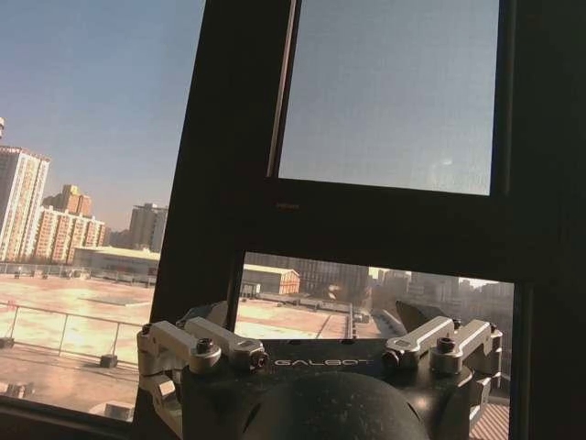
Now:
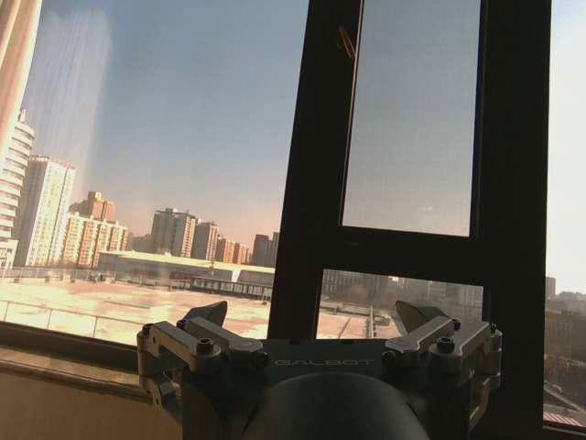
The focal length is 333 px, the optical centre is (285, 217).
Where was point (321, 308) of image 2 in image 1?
[300, 305]
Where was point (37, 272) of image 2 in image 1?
[7, 268]
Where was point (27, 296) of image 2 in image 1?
out of view
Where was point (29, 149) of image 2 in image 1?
out of view
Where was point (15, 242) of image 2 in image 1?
out of view
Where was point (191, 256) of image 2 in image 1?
hidden
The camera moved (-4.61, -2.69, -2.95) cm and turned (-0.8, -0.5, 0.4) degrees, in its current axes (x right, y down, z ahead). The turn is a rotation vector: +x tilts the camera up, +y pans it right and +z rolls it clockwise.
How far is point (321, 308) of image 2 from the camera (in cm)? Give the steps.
Same point in image 1: (300, 305)
Lens distortion: small
Without the rotation = (300, 305) rotated by (0.8, 0.5, -0.4) degrees = (303, 300)
Parallax in x = 303 - 321 = -18 px
Pixels from centre = 303 - 285 = 18 px
Depth = (focal length * move right - pixels from centre * move ahead) / parallax = (333 * (-4.61) - 18 * (-2.95)) / (-18) = (-1535.13 - (-53.1)) / (-18) = -1482.03 / (-18) = 82.3 cm
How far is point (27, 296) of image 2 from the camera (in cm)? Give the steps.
Same point in image 1: out of view, so can't triangulate
Depth ~ 103.4 cm
